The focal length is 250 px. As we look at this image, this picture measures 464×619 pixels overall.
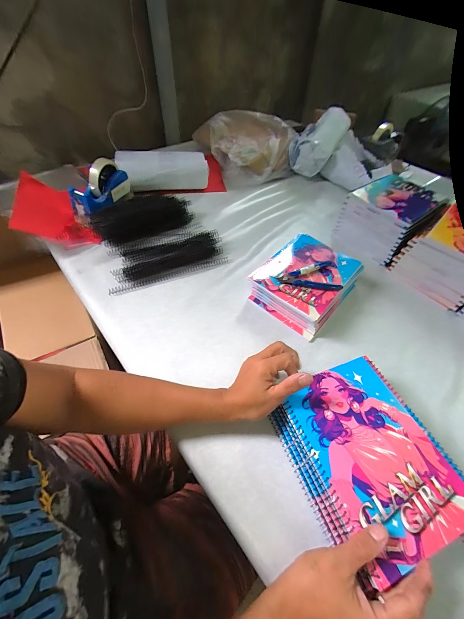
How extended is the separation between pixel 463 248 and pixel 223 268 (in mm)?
470

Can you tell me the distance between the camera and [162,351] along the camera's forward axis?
0.422m

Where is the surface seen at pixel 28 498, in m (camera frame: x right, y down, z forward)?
(-0.165, 0.153, 0.203)

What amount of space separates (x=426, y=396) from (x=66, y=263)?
72.4cm

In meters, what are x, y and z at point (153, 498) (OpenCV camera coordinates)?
(-0.136, 0.325, 0.432)

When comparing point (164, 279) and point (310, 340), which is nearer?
point (310, 340)

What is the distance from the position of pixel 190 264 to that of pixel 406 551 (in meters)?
0.524

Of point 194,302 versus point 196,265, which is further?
point 196,265

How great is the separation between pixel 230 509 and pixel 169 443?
0.221 metres

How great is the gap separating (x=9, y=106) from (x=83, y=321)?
634mm

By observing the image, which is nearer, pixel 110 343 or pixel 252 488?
pixel 252 488

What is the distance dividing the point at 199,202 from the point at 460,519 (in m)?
0.768

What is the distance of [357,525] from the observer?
0.253m

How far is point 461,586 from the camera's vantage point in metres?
0.271

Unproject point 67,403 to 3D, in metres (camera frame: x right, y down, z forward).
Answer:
(-0.189, 0.107, 0.287)

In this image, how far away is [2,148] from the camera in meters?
0.729

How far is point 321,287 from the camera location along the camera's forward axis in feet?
1.510

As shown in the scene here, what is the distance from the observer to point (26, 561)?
0.176 m

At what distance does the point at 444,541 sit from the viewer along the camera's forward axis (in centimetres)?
24.7

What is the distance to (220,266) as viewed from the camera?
0.564 m

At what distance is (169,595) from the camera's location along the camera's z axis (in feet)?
1.065

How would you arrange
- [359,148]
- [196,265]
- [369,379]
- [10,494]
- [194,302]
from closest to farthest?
1. [10,494]
2. [369,379]
3. [194,302]
4. [196,265]
5. [359,148]

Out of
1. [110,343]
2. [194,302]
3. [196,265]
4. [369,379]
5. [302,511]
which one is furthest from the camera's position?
[196,265]
